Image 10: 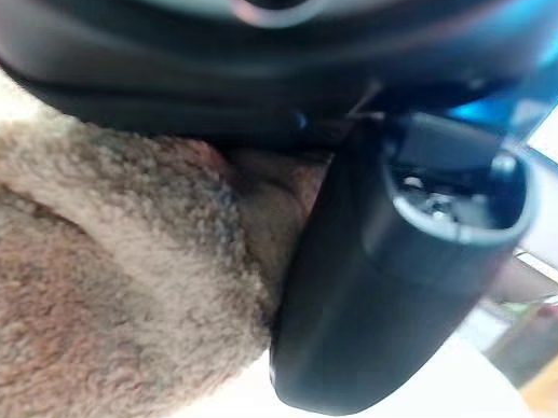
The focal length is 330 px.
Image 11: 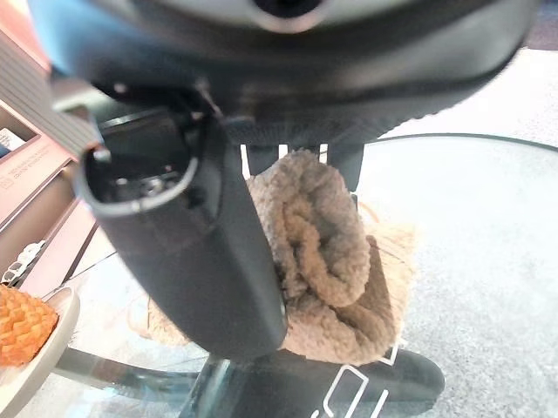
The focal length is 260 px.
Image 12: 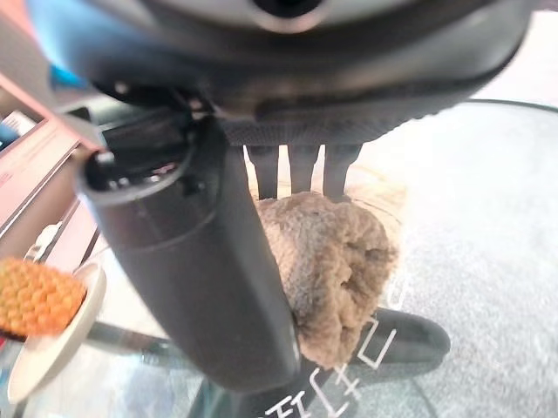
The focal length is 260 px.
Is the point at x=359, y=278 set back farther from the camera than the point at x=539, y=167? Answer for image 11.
no
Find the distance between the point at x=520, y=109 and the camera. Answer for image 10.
Maybe 5.8cm.
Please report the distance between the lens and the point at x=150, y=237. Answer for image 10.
Maybe 6.4cm.
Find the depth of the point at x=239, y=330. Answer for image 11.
Close to 7.6cm.
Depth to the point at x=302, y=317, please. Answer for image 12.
About 8.8cm.
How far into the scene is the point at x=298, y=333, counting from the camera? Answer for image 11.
Looks like 8.4cm.
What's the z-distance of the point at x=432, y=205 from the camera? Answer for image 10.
About 5.1cm from the camera.
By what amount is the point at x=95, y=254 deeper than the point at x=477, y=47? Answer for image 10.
By about 2.1cm.
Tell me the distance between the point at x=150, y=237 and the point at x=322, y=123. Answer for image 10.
Around 4.1cm.
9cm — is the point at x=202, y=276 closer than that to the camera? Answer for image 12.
yes
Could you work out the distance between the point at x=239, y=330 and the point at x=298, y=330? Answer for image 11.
My estimate is 2.0cm.
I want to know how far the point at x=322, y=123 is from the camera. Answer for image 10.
Its depth is about 6.4cm.
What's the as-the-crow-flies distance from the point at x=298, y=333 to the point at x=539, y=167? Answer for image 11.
About 21.5cm, straight-line.
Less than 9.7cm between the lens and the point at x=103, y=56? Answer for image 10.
yes
